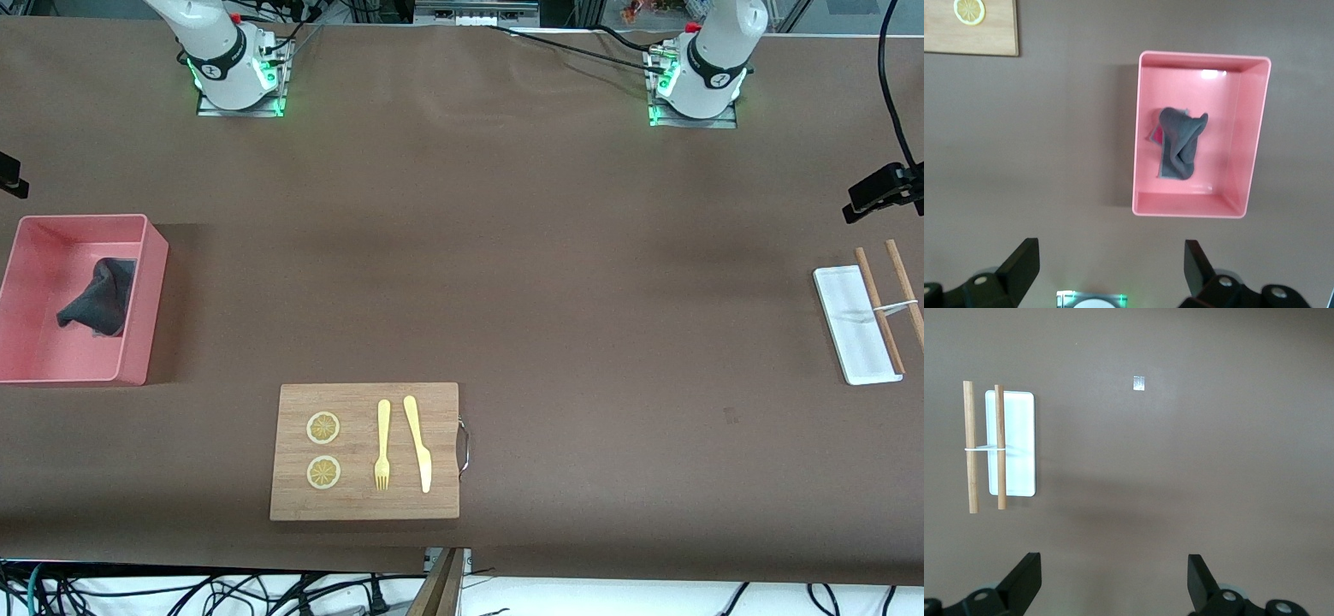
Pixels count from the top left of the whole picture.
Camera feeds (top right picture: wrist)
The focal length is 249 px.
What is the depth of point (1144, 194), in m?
0.606
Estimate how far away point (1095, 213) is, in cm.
62.5
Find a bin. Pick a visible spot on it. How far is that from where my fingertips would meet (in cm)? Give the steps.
Where the fingertips would meet: pixel (1114, 245), depth ≈ 16.4 cm
Bin: pixel (1251, 128), depth ≈ 50.8 cm
Ahead = object depth - fingertip depth = 50.8 - 16.4 = 34.4 cm
Right of the fingertips ≈ 25.9 cm
Down from the fingertips ≈ -11.4 cm
Straight-line distance = √(ahead² + right² + down²) = √(34.4² + 25.9² + (-11.4)²) = 44.5 cm
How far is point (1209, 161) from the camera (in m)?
0.598
